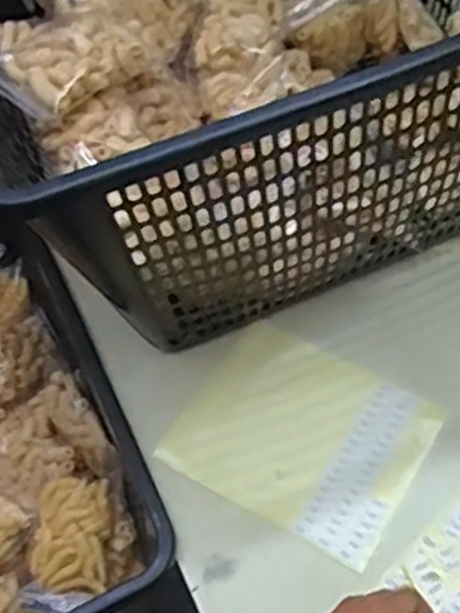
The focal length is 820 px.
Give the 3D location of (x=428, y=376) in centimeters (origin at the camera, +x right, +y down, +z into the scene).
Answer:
(18.2, 6.4, 73.0)

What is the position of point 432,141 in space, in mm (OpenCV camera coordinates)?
(151, -123, 601)

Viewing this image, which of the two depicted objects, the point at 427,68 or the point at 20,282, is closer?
the point at 427,68

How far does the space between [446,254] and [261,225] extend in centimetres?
25.7

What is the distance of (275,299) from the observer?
29.58 inches

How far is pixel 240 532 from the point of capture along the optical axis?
67.7cm

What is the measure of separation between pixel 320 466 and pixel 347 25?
45.7 cm

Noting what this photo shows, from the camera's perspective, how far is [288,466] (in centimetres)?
70.2

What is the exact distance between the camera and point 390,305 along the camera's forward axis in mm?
773

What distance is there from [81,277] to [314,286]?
21.2cm

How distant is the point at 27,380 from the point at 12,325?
0.071 metres

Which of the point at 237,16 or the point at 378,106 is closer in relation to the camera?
the point at 378,106

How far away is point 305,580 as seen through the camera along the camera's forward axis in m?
0.646

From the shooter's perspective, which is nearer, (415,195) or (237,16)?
(415,195)

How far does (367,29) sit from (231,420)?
17.20 inches

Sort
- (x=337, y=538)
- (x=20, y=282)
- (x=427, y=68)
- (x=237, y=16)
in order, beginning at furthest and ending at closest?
(x=20, y=282)
(x=237, y=16)
(x=337, y=538)
(x=427, y=68)

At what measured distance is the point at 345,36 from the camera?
854 millimetres

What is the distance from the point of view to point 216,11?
808 millimetres

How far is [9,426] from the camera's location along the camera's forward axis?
0.910 metres

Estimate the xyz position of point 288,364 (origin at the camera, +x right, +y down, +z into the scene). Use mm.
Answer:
(55, 55, 756)

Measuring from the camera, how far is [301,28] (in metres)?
0.832

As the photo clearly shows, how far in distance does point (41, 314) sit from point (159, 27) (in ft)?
1.267

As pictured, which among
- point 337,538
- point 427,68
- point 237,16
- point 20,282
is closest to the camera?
point 427,68
